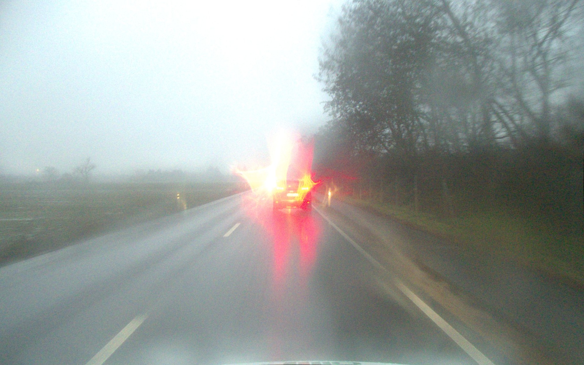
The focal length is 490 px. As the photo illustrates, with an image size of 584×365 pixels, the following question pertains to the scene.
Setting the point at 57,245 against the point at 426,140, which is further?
the point at 426,140

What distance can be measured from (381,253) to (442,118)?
1576 centimetres

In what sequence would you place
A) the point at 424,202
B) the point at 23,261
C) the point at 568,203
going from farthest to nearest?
the point at 424,202 → the point at 568,203 → the point at 23,261

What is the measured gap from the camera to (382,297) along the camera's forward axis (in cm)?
665

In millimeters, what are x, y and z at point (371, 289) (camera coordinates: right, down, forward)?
(1073, 1505, 7036)

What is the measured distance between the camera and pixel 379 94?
21.8 meters

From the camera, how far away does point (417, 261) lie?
1008 centimetres

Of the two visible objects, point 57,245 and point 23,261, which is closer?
point 23,261

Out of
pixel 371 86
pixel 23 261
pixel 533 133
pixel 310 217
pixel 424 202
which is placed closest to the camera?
pixel 23 261

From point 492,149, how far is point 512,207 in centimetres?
327

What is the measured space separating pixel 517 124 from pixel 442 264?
1025 cm

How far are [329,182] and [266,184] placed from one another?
7.85m

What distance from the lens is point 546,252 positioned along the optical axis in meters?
11.6

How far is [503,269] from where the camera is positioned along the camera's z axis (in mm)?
9706

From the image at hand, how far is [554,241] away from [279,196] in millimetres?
11109

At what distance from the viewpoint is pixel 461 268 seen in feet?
32.0

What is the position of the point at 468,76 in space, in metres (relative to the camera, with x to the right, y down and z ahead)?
(6.02, -3.45, 17.24)

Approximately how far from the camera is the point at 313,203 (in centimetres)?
2122

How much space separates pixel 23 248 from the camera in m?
12.9

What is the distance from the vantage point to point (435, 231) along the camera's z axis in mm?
16677

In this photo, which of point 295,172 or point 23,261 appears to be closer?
point 23,261

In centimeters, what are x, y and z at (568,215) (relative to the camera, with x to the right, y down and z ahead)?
(710, 89, 1281)

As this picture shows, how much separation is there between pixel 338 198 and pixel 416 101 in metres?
7.08
